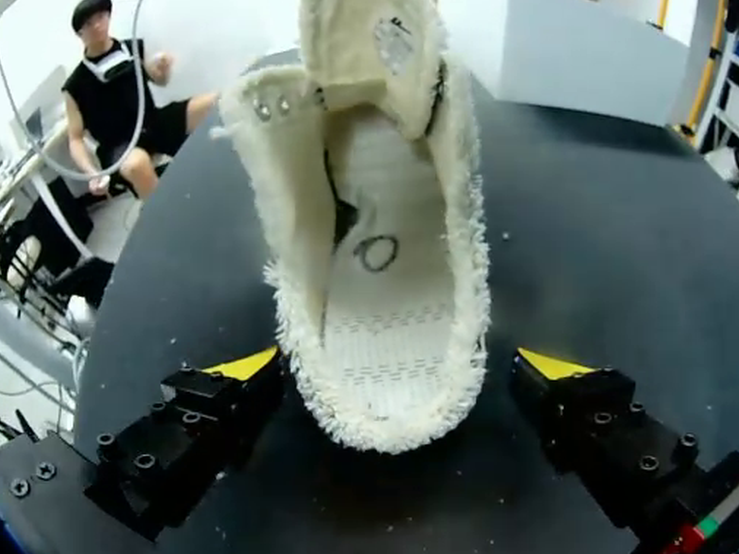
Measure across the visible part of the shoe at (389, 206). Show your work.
Actual size ≈ 7.6 cm
Endpoints: (266, 245), (481, 178)
Size in the image = √((481 - 266)² + (245 - 178)²) = 225 px
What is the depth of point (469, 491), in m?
0.093
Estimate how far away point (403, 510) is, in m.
0.089
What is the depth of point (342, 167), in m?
0.199
